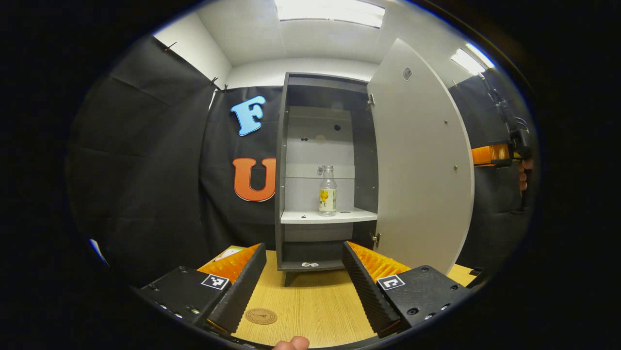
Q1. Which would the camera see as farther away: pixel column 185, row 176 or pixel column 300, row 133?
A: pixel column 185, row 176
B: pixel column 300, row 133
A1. A

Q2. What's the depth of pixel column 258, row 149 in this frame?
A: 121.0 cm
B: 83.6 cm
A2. B

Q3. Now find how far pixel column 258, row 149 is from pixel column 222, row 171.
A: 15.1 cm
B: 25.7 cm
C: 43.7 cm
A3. B

